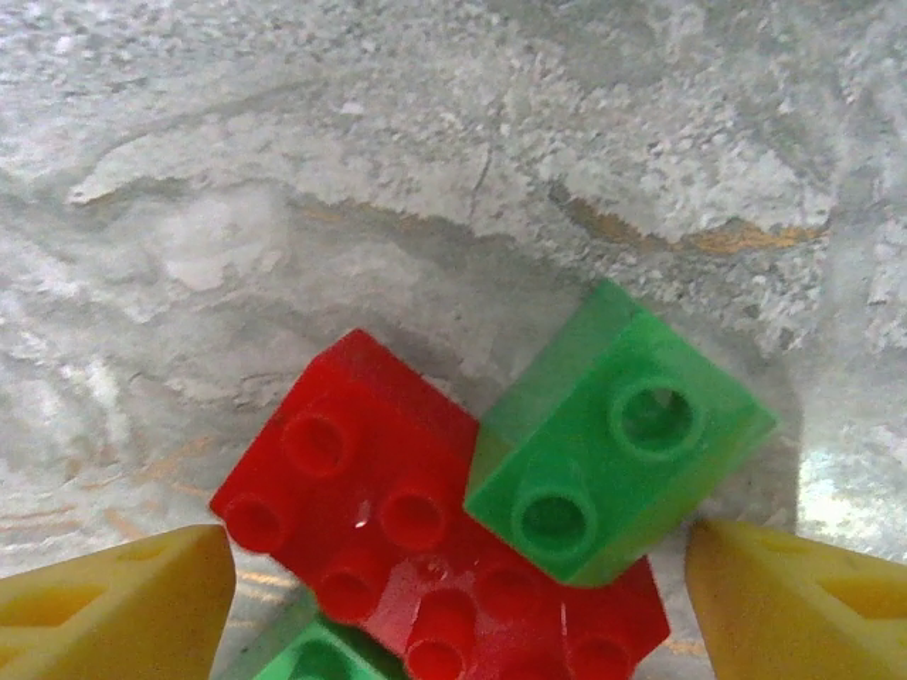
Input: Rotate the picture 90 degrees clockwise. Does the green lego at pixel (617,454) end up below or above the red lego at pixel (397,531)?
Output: below
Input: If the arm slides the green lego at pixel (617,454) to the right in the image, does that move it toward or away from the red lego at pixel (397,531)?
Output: away from
